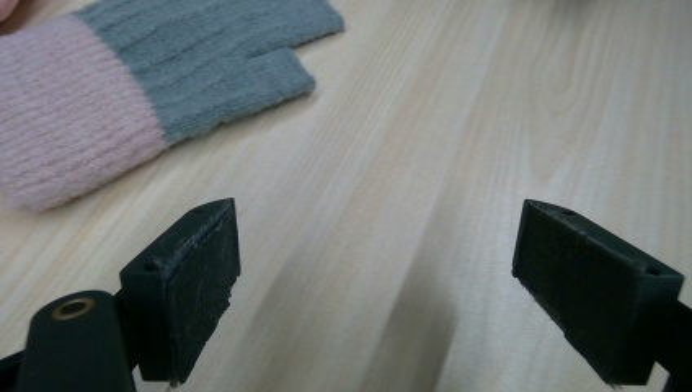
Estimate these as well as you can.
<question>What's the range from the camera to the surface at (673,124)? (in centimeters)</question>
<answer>15.4cm</answer>
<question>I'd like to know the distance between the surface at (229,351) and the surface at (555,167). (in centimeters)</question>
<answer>14.1cm</answer>
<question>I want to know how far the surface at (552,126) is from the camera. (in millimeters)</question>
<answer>152mm</answer>
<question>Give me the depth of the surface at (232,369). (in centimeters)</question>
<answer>11.1cm</answer>
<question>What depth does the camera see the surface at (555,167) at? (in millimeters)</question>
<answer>144mm</answer>
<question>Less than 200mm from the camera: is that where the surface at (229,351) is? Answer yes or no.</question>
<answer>yes</answer>
